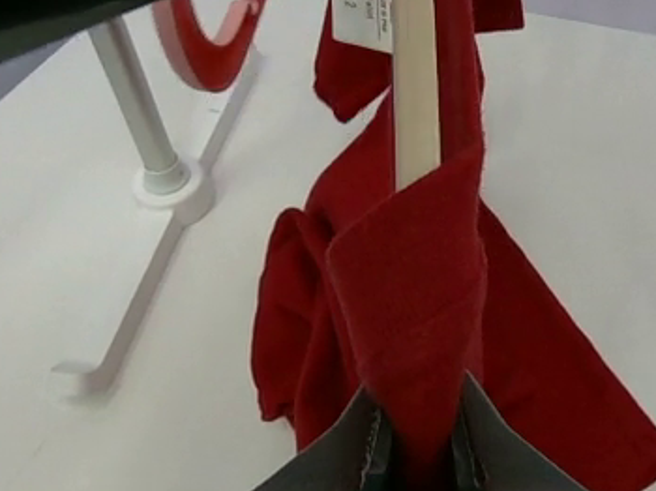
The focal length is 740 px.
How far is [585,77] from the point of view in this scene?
62.4 centimetres

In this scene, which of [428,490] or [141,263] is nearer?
[428,490]

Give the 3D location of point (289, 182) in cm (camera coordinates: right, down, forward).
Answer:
(-2.9, -4.9, 60.0)

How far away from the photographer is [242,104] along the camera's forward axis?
2.213 ft

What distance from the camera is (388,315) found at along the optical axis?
0.355 ft

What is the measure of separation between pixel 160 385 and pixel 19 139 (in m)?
0.316

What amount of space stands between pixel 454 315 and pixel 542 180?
473mm

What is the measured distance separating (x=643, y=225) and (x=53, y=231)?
0.453 metres

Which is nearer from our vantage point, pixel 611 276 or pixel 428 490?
pixel 428 490

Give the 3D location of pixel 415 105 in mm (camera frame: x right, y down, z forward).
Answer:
(15, -23, 125)

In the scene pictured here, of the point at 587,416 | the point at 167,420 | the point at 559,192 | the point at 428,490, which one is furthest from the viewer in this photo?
the point at 559,192

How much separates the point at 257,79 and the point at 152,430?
350mm

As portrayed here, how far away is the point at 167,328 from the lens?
0.525 meters

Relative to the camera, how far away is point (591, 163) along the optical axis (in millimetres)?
556

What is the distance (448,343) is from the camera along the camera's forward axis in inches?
4.24

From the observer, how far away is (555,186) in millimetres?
548

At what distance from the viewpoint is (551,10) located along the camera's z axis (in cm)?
68.3

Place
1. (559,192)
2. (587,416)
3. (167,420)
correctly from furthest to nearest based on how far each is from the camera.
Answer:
(559,192), (167,420), (587,416)

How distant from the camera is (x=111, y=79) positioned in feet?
1.675

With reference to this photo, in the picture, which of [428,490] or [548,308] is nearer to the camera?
[428,490]

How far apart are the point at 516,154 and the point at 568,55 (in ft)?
0.450

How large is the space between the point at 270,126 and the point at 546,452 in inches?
14.54

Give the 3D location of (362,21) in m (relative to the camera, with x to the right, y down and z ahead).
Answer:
(0.009, -0.053, 0.179)
